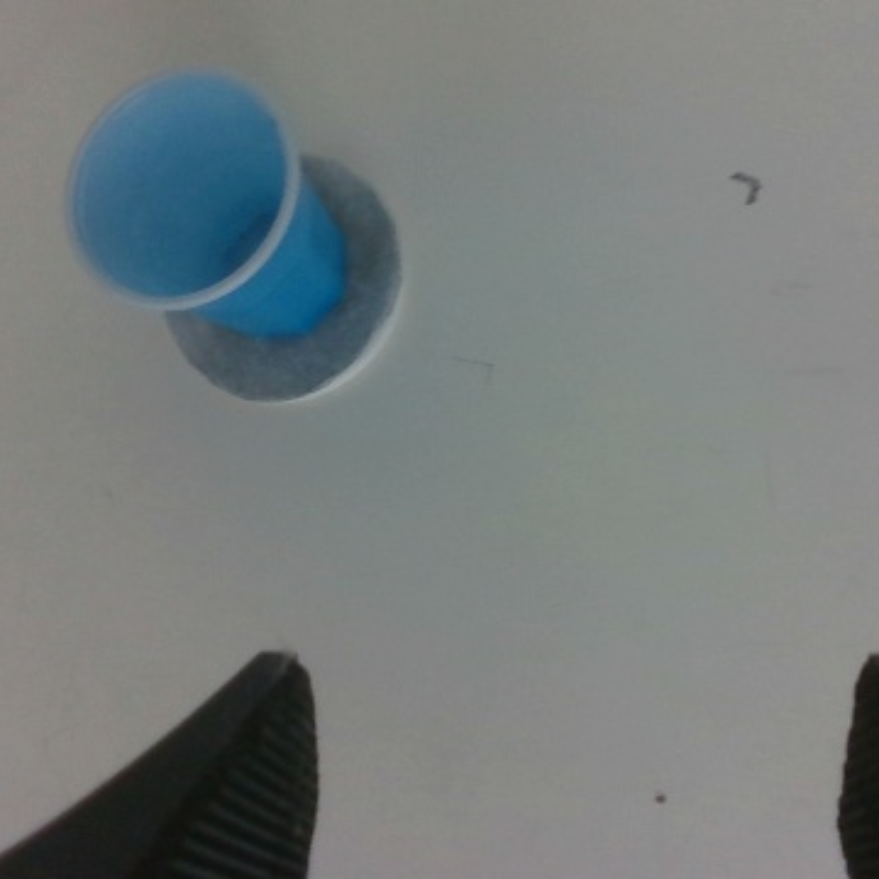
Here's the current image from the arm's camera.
Looking at the image, is the cup situated on the gripper's left or right?
(A) left
(B) right
(A)
Tool tip moves 60 centimetres along its heading. Still short of the cup afterwards?
(A) No
(B) Yes
(A)
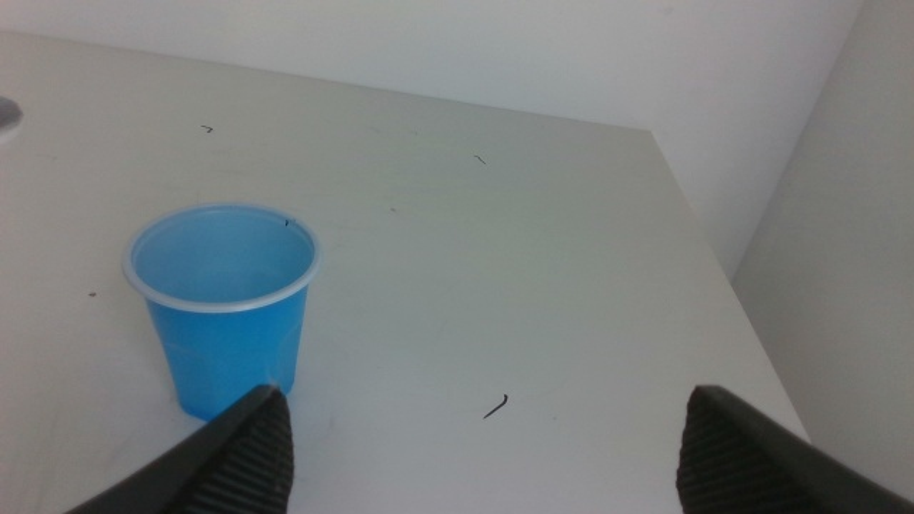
Looking at the image, is the cup @ <220, 263> situated on the gripper's left or right?
(A) left
(B) right
(A)
Tool tip moves 8 centimetres along its heading. Still short of the cup @ <220, 263> afterwards?
(A) Yes
(B) No
(A)
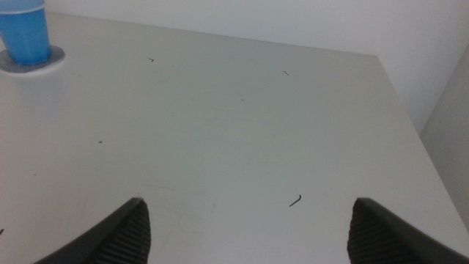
Looking at the image, is the cup situated on the gripper's left or right?
(A) right
(B) left
(B)
Tool tip moves 10 centimetres along its heading. Still short of the cup afterwards?
(A) No
(B) Yes
(B)
